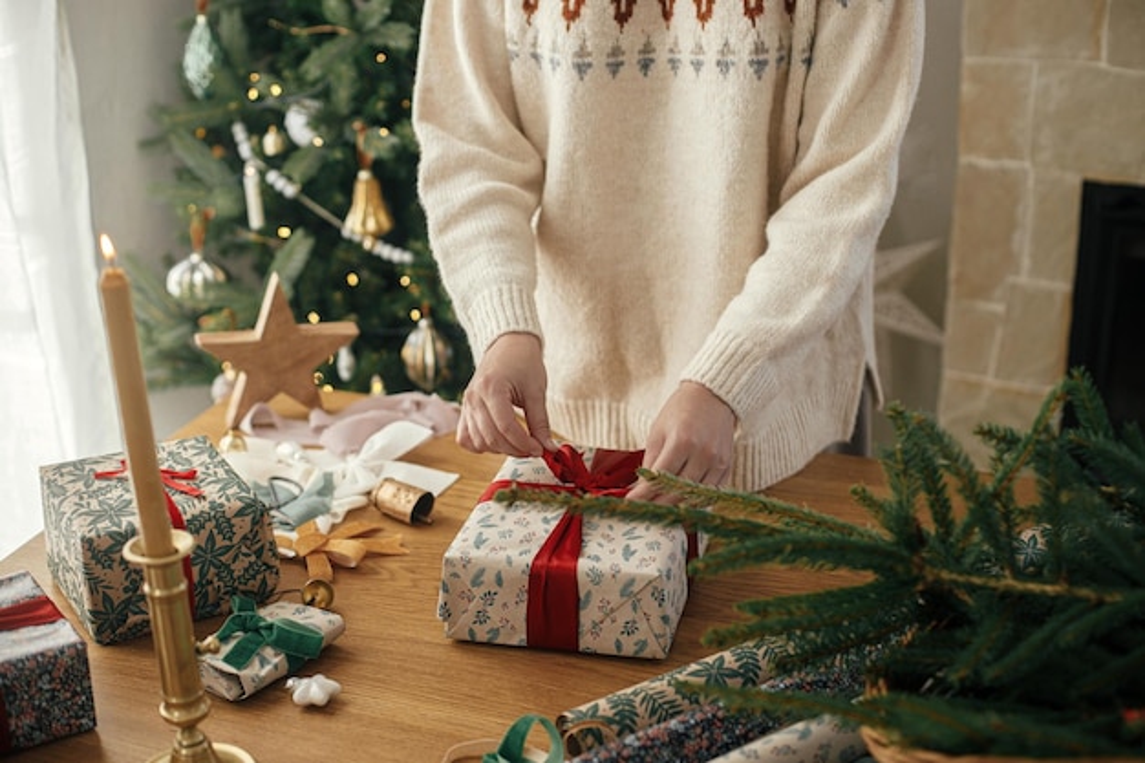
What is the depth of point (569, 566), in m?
1.06
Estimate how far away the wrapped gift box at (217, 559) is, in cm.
112.2
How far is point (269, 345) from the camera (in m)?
1.59
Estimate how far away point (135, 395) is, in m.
0.78
